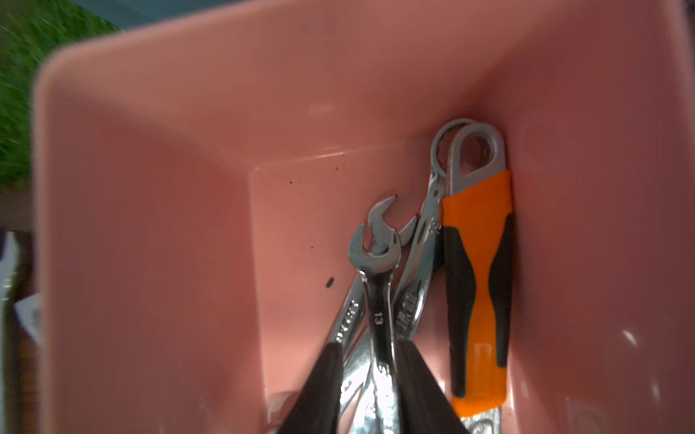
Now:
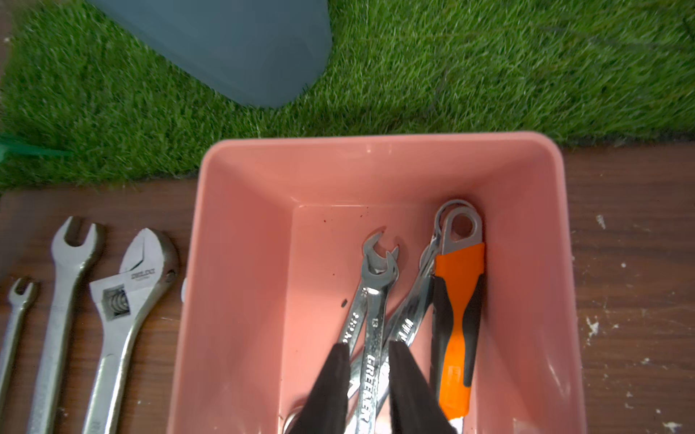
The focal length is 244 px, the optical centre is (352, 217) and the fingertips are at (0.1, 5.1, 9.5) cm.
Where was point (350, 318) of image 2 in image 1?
[346, 310]
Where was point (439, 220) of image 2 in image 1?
[438, 150]
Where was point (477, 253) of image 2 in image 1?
[500, 186]
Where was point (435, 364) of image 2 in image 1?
[456, 342]
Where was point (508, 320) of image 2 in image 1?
[556, 270]
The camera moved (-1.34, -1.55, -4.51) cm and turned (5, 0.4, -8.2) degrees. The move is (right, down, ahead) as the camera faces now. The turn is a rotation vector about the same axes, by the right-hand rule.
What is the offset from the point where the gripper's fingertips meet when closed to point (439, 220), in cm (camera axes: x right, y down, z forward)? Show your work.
Match in image 1: (438, 150)
Lens distortion: small, but non-square pixels can throw off triangulation
Depth by eye ~ 17.5 cm
Right of the camera = (x - centre x) * depth / focal length = (439 - 352) * 17.5 / 244 = 6.2 cm
Down from the camera = (y - centre y) * depth / focal length = (220 - 217) * 17.5 / 244 = 0.2 cm
From the fingertips = (right, down, depth) - fingertips = (6.2, 0.2, 17.5) - (0.1, 5.1, 9.5) = (6.1, -4.9, 8.0) cm
Would the fingertips close on that exact spot? no
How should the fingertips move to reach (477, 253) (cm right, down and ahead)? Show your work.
Match in image 1: (500, 186)
Lens distortion: small, but non-square pixels can throw off triangulation
Depth by eye ~ 15.8 cm
Right of the camera = (x - centre x) * depth / focal length = (477 - 352) * 15.8 / 244 = 8.1 cm
Down from the camera = (y - centre y) * depth / focal length = (253 - 217) * 15.8 / 244 = 2.3 cm
From the fingertips = (right, down, depth) - fingertips = (8.1, 2.3, 15.8) - (0.1, 5.1, 9.5) = (8.0, -2.8, 6.3) cm
Would the fingertips close on that exact spot? no
